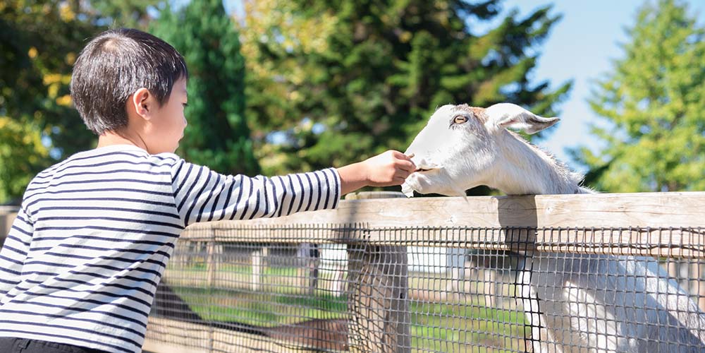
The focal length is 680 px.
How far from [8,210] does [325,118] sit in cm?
1392

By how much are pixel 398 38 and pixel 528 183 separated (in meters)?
17.8

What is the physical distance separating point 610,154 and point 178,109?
82.7 feet

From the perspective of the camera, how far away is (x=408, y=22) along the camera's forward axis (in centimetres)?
1978

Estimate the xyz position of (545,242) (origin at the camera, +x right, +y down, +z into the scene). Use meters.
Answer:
(0.70, 0.24, 2.49)

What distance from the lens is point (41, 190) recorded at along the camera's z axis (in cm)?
189

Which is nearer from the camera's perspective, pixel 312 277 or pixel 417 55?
pixel 312 277

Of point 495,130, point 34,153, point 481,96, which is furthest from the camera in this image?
point 34,153

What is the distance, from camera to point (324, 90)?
65.3 feet

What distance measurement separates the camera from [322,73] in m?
19.5

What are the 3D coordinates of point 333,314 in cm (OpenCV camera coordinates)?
(-10, 76, 378)

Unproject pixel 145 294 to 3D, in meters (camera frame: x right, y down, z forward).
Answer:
(-0.55, 0.31, 1.80)

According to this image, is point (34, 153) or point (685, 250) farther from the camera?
point (34, 153)

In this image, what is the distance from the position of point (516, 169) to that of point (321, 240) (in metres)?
1.13

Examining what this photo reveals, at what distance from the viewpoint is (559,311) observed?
2730 mm

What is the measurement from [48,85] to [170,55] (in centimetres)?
1672

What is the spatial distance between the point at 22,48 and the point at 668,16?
831 inches

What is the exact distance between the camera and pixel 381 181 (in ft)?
6.42

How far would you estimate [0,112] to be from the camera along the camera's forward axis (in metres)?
19.7

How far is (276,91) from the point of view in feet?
76.9

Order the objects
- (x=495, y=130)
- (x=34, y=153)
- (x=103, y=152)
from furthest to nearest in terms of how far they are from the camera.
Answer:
(x=34, y=153)
(x=495, y=130)
(x=103, y=152)

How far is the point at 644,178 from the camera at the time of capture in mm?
24031

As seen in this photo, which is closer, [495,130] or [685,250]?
[685,250]
